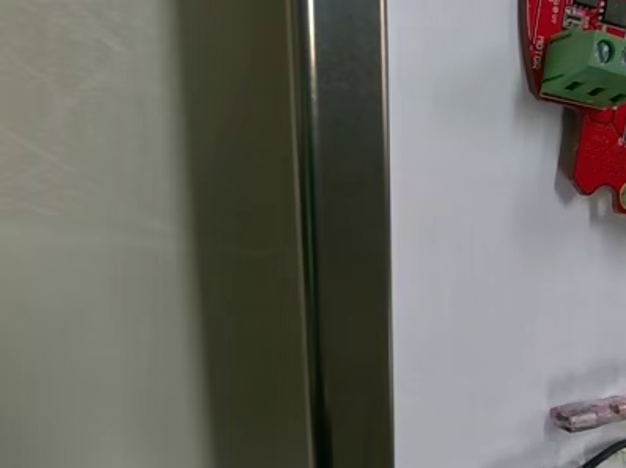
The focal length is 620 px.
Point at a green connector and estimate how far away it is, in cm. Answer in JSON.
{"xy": [598, 69], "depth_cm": 11.7}
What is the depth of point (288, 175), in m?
0.107
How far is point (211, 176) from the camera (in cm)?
10.1
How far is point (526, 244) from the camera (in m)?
0.134
